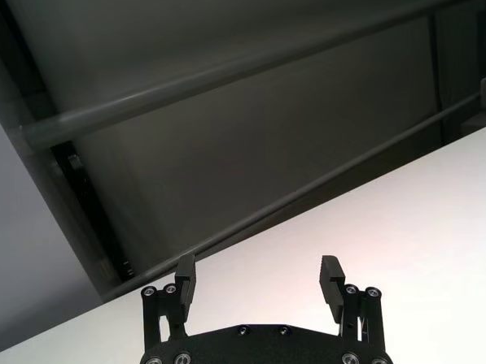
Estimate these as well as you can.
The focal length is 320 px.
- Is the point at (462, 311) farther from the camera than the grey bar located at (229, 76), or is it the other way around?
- I think the grey bar located at (229, 76).
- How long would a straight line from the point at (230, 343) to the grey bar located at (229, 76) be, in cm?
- The distance is about 62.7 cm.
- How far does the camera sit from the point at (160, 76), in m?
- Depth: 0.794 m.
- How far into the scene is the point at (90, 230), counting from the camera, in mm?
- Roughly 791 mm from the viewpoint.
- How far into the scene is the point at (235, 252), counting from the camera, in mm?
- I'd say 450 mm.
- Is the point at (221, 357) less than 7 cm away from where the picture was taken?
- No.
